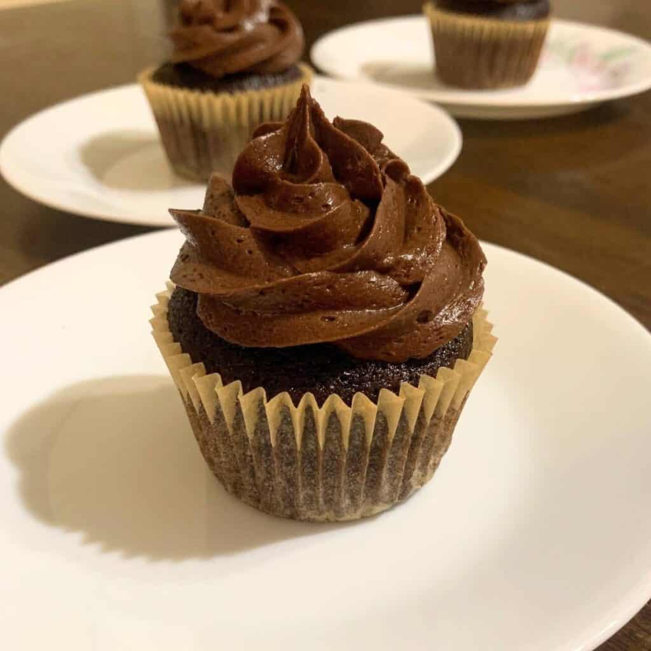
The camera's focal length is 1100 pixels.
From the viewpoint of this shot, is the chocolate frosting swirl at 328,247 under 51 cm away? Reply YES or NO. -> YES
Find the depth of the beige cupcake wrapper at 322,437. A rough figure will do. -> approx. 22 cm
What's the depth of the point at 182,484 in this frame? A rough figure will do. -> approx. 24 cm
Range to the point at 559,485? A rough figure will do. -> approx. 23 cm
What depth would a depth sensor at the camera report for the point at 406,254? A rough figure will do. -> approx. 22 cm
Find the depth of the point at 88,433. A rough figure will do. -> approx. 25 cm
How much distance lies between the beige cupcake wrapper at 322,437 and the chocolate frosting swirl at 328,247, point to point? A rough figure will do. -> approx. 4 cm
